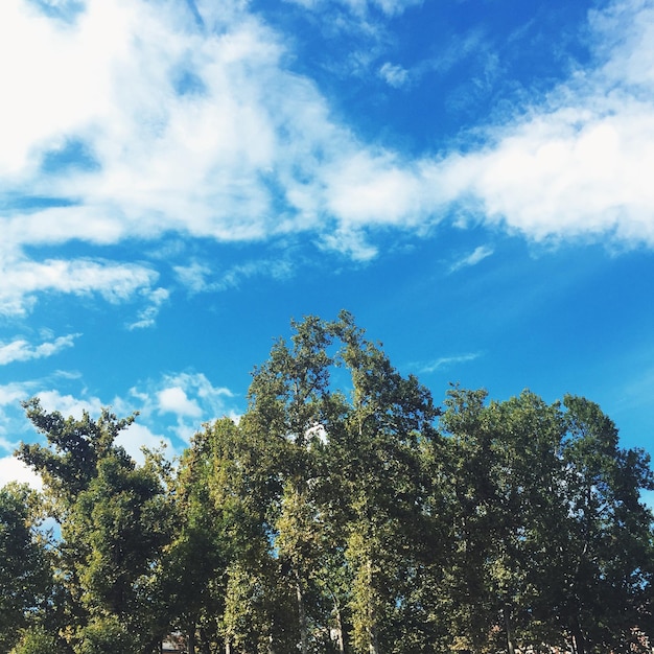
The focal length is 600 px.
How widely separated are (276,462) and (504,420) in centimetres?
1957

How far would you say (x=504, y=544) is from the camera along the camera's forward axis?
39.6 meters

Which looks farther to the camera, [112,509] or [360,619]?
[112,509]

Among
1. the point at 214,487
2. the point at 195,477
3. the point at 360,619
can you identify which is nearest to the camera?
the point at 360,619

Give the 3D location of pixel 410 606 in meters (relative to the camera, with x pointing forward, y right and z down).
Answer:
(42.94, 5.95, 20.01)

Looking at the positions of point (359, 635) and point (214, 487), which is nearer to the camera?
point (359, 635)

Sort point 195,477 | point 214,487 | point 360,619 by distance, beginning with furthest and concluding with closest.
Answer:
point 195,477
point 214,487
point 360,619

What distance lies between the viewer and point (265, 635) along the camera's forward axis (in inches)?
1265

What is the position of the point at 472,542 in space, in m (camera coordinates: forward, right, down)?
(37.94, 9.22, 13.65)

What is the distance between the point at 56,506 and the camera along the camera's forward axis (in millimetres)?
42688

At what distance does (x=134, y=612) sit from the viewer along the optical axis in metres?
36.3

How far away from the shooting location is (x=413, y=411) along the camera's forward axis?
34.0 metres

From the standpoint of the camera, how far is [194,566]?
37.9 m

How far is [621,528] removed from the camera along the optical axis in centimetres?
3944

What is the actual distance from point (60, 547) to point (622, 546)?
3715 centimetres

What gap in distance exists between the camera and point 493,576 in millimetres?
37781

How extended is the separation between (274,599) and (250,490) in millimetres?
5846

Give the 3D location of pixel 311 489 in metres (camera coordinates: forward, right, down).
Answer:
(32.94, -0.83, 8.92)

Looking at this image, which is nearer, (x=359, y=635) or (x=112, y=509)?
(x=359, y=635)

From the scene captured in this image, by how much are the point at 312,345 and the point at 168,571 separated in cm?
1741

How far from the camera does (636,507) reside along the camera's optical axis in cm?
4072

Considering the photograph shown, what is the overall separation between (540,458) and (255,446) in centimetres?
2087

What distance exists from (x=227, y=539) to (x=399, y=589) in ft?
37.5
